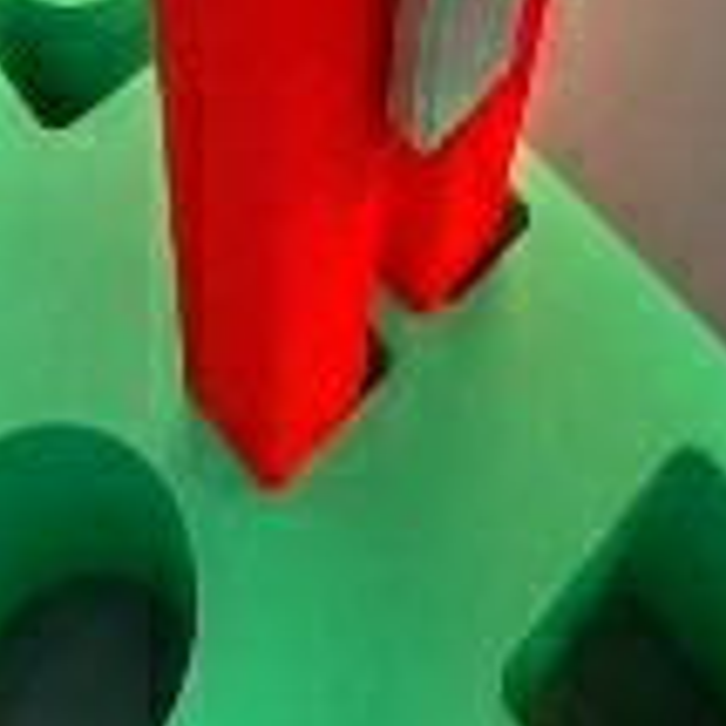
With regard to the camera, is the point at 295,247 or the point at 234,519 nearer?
the point at 295,247

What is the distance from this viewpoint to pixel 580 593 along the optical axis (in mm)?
198

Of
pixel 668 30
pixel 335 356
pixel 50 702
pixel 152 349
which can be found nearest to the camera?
pixel 335 356

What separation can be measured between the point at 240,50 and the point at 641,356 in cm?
10.9

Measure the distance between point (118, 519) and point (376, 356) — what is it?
0.057 meters

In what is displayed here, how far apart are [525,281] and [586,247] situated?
14 millimetres

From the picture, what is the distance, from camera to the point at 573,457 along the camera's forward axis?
0.192m

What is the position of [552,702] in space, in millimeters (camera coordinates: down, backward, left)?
(51, -225, -38)

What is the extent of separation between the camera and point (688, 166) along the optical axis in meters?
0.284

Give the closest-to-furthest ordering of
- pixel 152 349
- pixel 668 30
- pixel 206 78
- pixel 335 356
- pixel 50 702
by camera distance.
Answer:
pixel 206 78 < pixel 335 356 < pixel 152 349 < pixel 50 702 < pixel 668 30

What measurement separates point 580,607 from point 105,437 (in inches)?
3.57

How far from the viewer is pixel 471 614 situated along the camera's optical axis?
18.0 centimetres

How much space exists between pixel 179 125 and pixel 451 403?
7.6 centimetres

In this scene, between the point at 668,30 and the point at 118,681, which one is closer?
the point at 118,681

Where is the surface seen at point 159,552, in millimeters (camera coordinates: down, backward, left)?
(28, -210, 40)

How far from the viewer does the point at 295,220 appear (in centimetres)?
13.7

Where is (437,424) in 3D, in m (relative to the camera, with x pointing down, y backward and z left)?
(0.008, -0.194, -0.013)

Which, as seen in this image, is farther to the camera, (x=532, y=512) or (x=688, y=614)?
(x=688, y=614)

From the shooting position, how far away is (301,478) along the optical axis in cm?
18.8

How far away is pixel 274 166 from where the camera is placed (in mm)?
127

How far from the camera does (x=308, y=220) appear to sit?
13.9 centimetres

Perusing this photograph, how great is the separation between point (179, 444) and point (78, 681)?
5.4 centimetres

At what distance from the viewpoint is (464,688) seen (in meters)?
0.174
